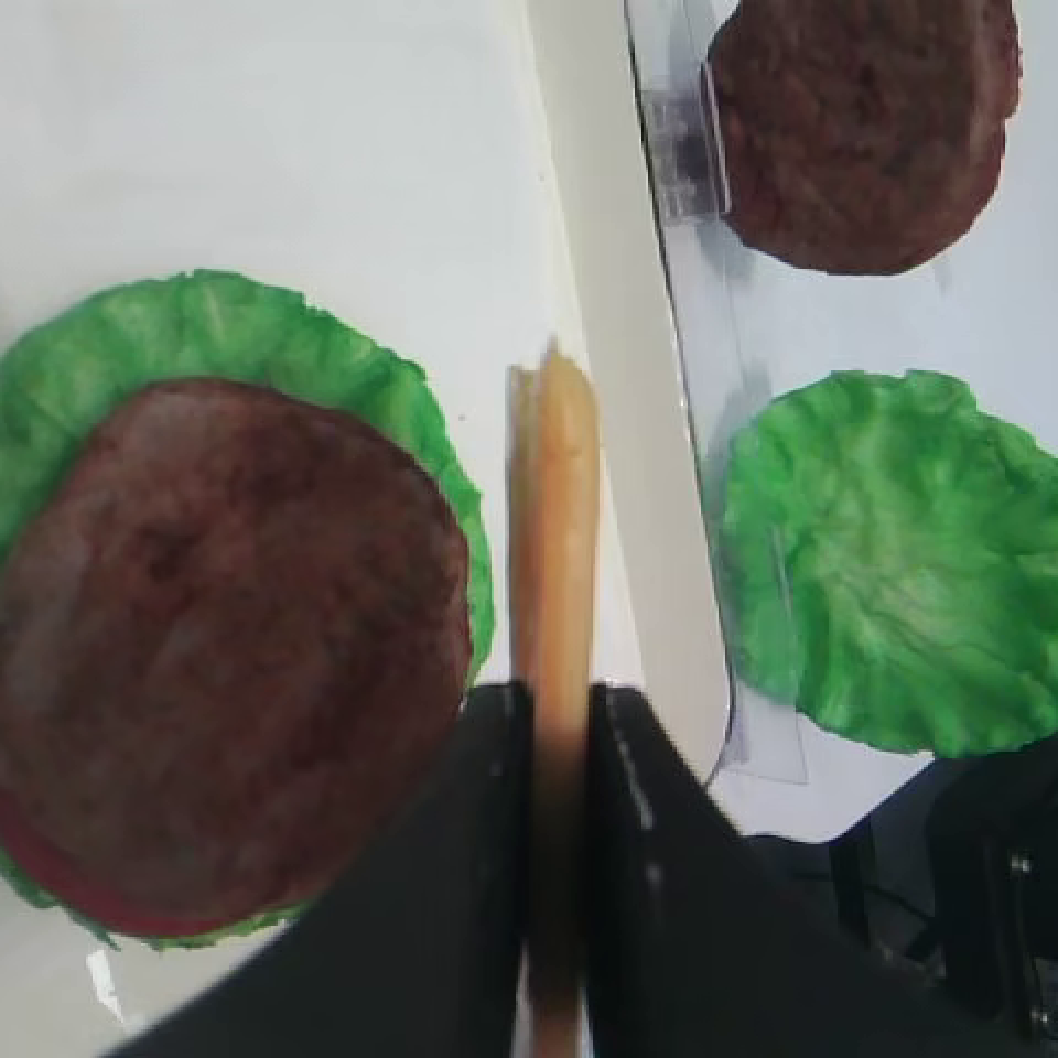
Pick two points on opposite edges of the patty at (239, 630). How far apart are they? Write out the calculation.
Real size: about 8.6 cm
Edge pixels: (75, 870), (376, 432)
Size in the image = sqrt((376 - 75)^2 + (870 - 432)^2) = 531 px
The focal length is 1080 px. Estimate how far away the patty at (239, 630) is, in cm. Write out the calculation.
Distance = focal length * real size / size in the image = 1080 * 8.6 / 531 = 17.5 cm
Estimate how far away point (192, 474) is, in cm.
17.5
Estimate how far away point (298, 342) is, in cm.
20.8
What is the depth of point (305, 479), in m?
0.189
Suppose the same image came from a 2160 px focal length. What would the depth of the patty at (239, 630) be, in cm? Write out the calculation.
Distance = focal length * real size / size in the image = 2160 * 8.6 / 531 = 35.0 cm
